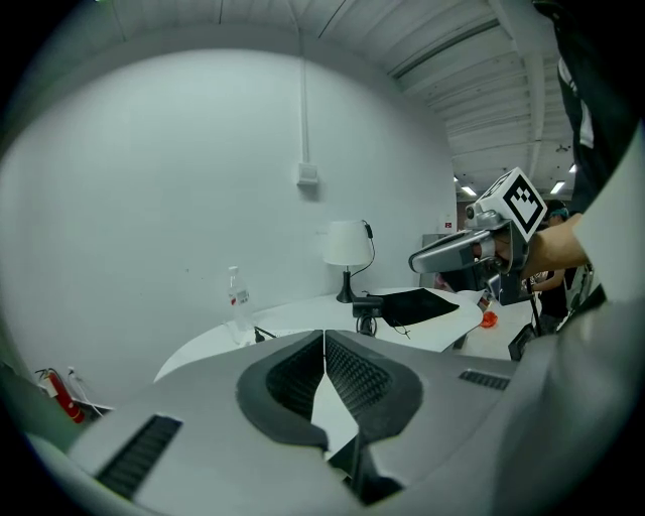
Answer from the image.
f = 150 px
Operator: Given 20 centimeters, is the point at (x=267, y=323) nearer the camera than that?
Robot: no
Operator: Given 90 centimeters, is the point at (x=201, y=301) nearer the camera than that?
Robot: yes
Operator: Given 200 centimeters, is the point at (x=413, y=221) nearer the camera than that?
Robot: yes
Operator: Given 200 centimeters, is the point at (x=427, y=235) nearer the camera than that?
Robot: yes
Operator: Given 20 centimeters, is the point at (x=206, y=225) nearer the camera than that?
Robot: no
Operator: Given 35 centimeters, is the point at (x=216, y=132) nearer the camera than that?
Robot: no
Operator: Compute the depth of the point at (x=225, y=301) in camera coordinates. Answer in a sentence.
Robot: It's roughly 55.5 centimeters from the lens.
